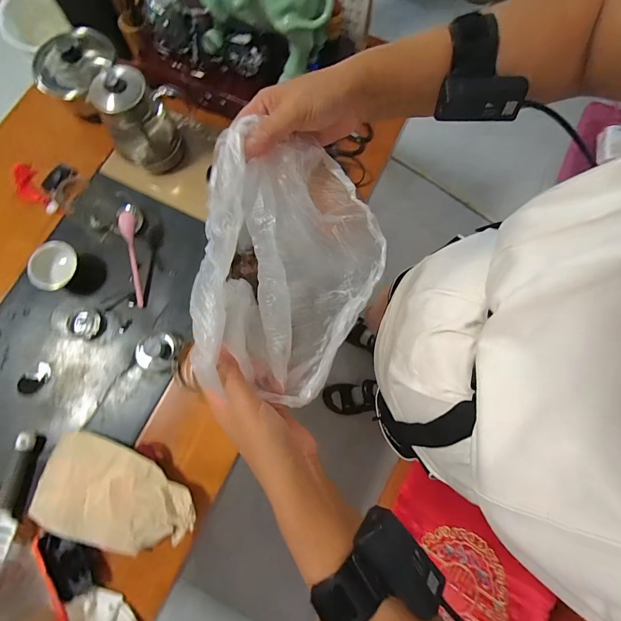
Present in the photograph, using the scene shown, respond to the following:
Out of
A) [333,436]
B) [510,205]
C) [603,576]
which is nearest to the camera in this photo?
[603,576]

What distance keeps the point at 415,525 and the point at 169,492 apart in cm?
57.4

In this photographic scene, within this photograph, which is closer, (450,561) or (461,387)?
(461,387)

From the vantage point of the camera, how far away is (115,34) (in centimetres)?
73.7

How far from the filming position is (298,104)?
0.982 feet

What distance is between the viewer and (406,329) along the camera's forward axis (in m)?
0.37

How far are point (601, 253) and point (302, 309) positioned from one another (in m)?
0.24

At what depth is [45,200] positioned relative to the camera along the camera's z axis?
0.70 metres

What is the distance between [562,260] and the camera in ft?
0.73

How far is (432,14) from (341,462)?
238.0 cm

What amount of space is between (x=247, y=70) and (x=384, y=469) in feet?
3.88

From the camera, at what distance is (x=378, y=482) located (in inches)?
45.11

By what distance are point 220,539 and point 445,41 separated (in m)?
1.46

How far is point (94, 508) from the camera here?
1.830 ft

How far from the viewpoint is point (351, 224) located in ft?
1.09

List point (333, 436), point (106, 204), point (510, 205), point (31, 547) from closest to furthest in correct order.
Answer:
point (31, 547) < point (106, 204) < point (333, 436) < point (510, 205)

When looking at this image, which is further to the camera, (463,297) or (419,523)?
(419,523)

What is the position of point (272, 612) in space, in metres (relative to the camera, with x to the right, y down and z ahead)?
(-0.128, 1.024, 1.167)

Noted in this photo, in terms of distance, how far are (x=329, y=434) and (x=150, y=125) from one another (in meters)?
1.05

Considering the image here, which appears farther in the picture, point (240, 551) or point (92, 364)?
point (240, 551)

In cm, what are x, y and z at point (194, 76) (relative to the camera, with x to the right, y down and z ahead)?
(-23.0, -46.2, 68.0)

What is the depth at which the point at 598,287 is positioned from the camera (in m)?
0.20

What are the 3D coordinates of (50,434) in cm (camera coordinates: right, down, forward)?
(-45.8, 21.8, 60.6)
